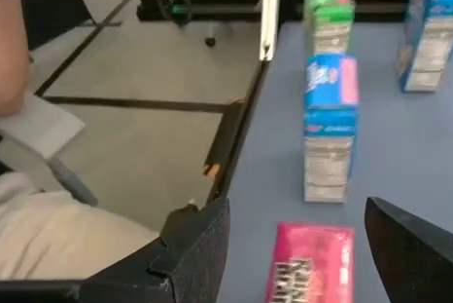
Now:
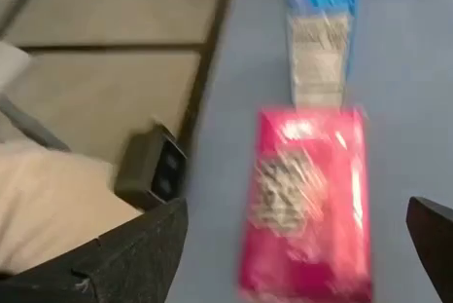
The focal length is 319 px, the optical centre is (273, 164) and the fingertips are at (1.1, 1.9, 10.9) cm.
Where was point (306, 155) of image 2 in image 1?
[311, 262]
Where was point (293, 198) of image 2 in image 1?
[298, 293]
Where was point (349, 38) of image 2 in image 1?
[351, 151]
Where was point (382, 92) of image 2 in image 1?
[380, 187]
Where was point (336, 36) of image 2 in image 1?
[341, 150]
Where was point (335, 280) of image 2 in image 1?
out of view
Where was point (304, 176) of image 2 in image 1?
[308, 277]
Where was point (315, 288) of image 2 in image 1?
out of view
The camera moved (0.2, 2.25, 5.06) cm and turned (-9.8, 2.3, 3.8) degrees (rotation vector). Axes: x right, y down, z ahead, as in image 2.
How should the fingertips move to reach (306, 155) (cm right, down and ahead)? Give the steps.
In image 1: (311, 262)
Lens distortion: small
Without the rotation = (311, 262) rotated by (9.8, -2.3, -3.8) degrees = (301, 202)
Disparity in y = 202 - 155 = 47 px
Pixels from centre = 202 - 164 = 38 px
Depth = (focal length × move down - pixels from centre × move ahead) / disparity = (319 × 2.25 - 38 × 5.06) / 47 = (717.75 - 192.28) / 47 = 525.47 / 47 = 11.2 cm
Right of the camera = (x - centre x) × depth / focal length = (306 - 273) × 11.2 / 319 = 1.2 cm
Down from the camera = (y - centre y) × depth / focal length = (155 - 164) × 11.2 / 319 = -0.3 cm
Offset = (right, down, depth) - fingertips = (1.2, -0.3, 11.2) - (1.1, 1.9, 10.9) = (0.1, -2.2, 0.3) cm
If I closed now, would that point be between the fingertips? no
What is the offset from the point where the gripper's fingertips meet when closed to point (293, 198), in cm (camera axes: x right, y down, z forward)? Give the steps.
In image 1: (298, 293)
Lens distortion: small
Without the rotation = (298, 293) rotated by (9.8, -2.3, -3.8) degrees = (290, 231)
Disparity in y = 231 - 198 = 33 px
Pixels from centre = 231 - 164 = 67 px
Depth = (focal length × move down - pixels from centre × move ahead) / disparity = (319 × 2.25 - 67 × 5.06) / 33 = (717.75 - 339.02) / 33 = 378.73 / 33 = 11.5 cm
Right of the camera = (x - centre x) × depth / focal length = (293 - 273) × 11.5 / 319 = 0.7 cm
Down from the camera = (y - centre y) × depth / focal length = (198 - 164) × 11.5 / 319 = 1.2 cm
Offset = (right, down, depth) - fingertips = (0.7, 1.2, 11.5) - (1.1, 1.9, 10.9) = (-0.4, -0.7, 0.6) cm
If I closed now, would that point be between the fingertips? maybe
